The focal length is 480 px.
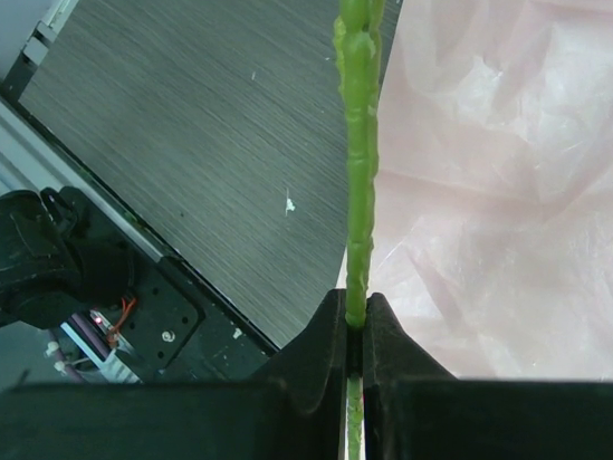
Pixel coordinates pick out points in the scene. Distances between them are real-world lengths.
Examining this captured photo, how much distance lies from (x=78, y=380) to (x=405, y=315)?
0.32 meters

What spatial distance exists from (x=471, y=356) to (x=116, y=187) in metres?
0.36

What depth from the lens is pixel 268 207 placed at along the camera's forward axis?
1.385 feet

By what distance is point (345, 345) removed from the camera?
0.329 feet

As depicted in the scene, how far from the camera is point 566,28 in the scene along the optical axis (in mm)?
306

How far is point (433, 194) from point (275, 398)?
1.097ft

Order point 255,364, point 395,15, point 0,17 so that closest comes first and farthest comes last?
1. point 395,15
2. point 255,364
3. point 0,17

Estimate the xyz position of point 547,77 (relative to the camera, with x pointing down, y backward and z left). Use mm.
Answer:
(-104, -313, -164)

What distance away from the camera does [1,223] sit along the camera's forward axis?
35.2 cm

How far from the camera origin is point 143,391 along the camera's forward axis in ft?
0.12

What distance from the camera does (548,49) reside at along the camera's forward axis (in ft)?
1.02

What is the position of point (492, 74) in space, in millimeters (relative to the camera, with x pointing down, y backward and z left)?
(-107, -321, -128)

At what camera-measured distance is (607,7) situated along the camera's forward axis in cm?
29.8

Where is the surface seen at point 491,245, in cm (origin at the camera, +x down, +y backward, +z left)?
(1.1, -34.3, -13.7)

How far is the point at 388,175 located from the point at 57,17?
0.41 metres

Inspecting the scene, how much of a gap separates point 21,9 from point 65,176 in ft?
0.66

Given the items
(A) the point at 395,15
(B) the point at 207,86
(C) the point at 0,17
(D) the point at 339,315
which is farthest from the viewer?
(C) the point at 0,17

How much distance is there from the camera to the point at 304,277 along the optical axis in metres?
0.40

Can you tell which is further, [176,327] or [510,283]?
[176,327]

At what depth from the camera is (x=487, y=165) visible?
33.6 cm

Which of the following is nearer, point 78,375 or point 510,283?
point 510,283

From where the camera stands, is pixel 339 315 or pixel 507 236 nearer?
pixel 339 315

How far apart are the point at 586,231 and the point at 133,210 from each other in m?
0.40
